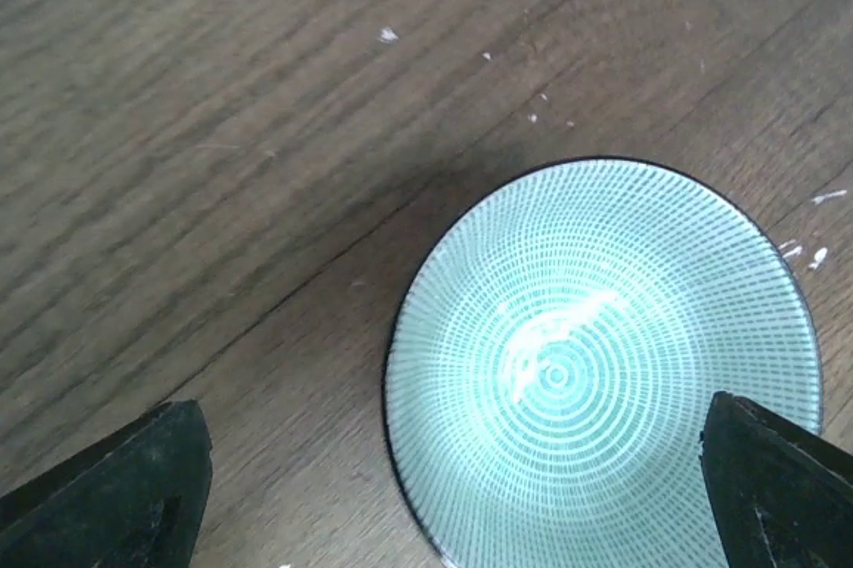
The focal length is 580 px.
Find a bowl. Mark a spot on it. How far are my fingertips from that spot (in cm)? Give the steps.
Where the fingertips would meet: pixel (455, 434), depth ≈ 9.5 cm
Bowl: pixel (574, 322), depth ≈ 18.7 cm
Forward = object depth − fingertip depth = 18.7 − 9.5 = 9.2 cm
Right of the fingertips ≈ 3.9 cm
Down from the fingertips ≈ -0.3 cm
Distance = √(forward² + right² + down²) = √(9.2² + 3.9² + (-0.3)²) = 10.0 cm
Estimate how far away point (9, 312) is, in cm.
17.3
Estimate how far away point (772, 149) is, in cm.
22.0
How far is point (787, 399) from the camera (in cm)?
15.1
